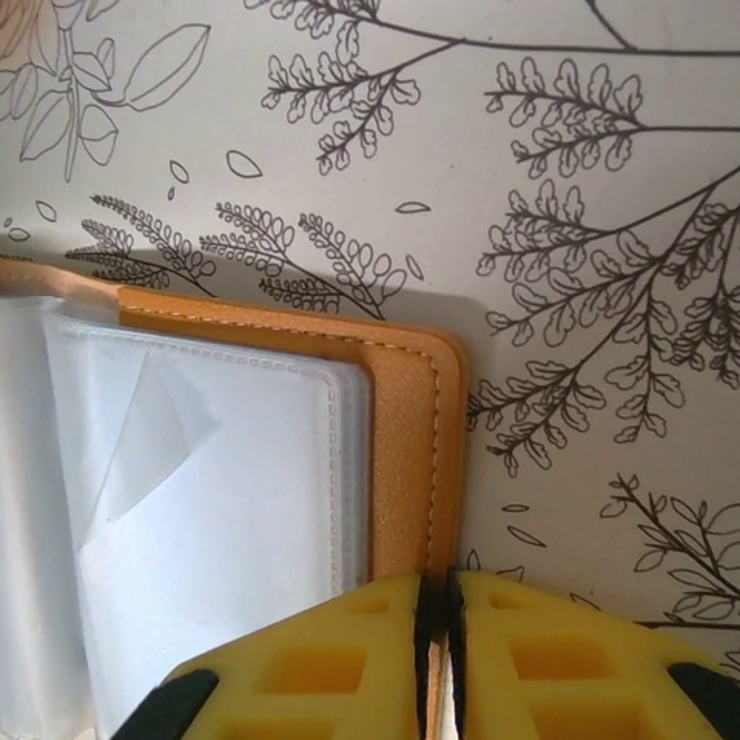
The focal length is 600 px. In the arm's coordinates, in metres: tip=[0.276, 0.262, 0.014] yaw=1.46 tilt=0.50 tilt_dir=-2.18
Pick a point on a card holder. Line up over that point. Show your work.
Card holder: pixel (404, 447)
Spot straight below the gripper: (439, 598)
Gap right in the image ≈ -0.004 m
Gap up in the image ≈ 0.025 m
Image right, in the arm's axes = (cos(yaw), sin(yaw)) = (cos(1.46), sin(1.46)) = (0.111, 0.994)
Image up, in the arm's axes = (-sin(yaw), cos(yaw)) = (-0.994, 0.111)
Move = gap right × image right + gap up × image up = -0.004 × (0.111, 0.994) + 0.025 × (-0.994, 0.111) = (-0.025, -0.001) m
New position = tip + move = (0.276, 0.262) + (-0.025, -0.001) = (0.251, 0.261) m
Distance to move = √((-0.025)² + (-0.001)²) = 0.025 m
Lined up already (within 0.02 m)? 0.025 ≥ 0.02, so no
